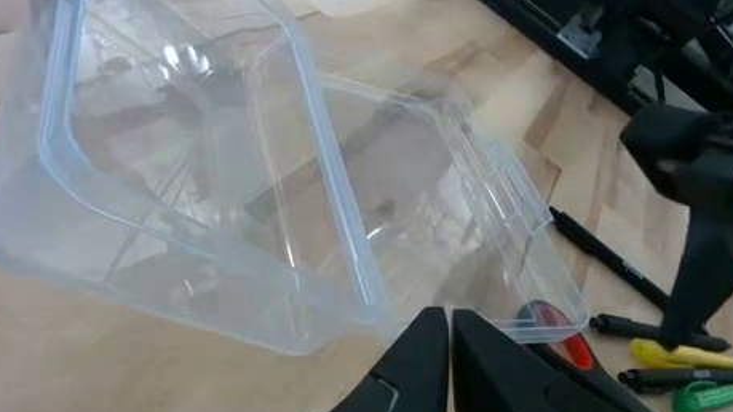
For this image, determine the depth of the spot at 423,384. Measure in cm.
About 7 centimeters from the camera.
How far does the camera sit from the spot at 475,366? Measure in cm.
The spot at 475,366 sits about 8 centimeters away.
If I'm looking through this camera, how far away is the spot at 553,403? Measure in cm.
Looks like 6 centimeters.
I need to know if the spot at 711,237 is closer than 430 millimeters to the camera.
yes
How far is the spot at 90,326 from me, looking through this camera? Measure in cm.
Maybe 15 centimeters.
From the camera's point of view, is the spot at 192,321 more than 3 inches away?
yes
